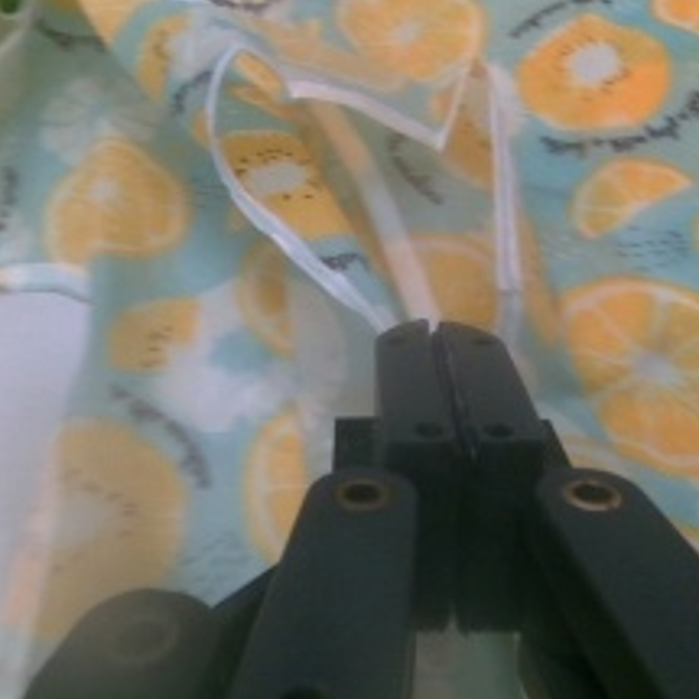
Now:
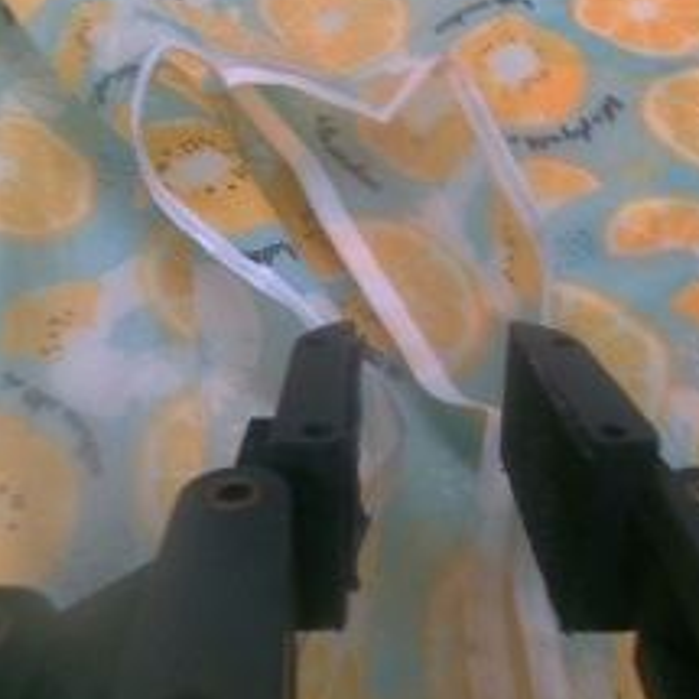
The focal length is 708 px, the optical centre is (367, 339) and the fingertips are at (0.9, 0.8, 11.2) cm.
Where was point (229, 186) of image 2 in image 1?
[305, 196]
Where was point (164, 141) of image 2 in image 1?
[242, 150]
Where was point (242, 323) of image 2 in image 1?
[326, 337]
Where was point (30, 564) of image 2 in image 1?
[143, 570]
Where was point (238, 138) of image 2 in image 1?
[314, 149]
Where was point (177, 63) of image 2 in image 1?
[250, 76]
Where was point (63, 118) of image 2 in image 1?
[154, 142]
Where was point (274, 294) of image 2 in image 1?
[348, 302]
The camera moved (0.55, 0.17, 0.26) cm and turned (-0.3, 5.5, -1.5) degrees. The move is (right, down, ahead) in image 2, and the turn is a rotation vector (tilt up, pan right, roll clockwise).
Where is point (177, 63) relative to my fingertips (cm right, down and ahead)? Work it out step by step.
In image 1: (250, 76)
Lens distortion: small
Corrected for the turn = (250, 76) rotated by (0.3, -5.5, 1.5) degrees = (186, 62)
Shift in x = 186 - 177 = 9 px, too small to triangulate
Depth ≈ 17.1 cm
Right of the camera = (x - centre x) × depth / focal length = (177 - 367) × 17.1 / 708 = -4.6 cm
Down from the camera = (y - centre y) × depth / focal length = (63 - 339) × 17.1 / 708 = -6.7 cm
Offset = (right, down, depth) - fingertips = (-4.6, -6.7, 17.1) - (0.9, 0.8, 11.2) = (-5.5, -7.5, 5.9) cm
If I closed now, would that point be between the fingertips? no
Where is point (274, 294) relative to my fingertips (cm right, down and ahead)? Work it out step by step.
In image 1: (348, 302)
Lens distortion: small
Corrected for the turn = (348, 302) rotated by (0.3, -5.5, 1.5) degrees = (281, 297)
Shift in x = 281 - 274 = 7 px, too small to triangulate
Depth ≈ 14.9 cm
Right of the camera = (x - centre x) × depth / focal length = (274 - 367) × 14.9 / 708 = -2.0 cm
Down from the camera = (y - centre y) × depth / focal length = (294 - 339) × 14.9 / 708 = -0.9 cm
Offset = (right, down, depth) - fingertips = (-2.0, -0.9, 14.9) - (0.9, 0.8, 11.2) = (-2.9, -1.7, 3.7) cm
If I closed now, would that point be between the fingertips? no
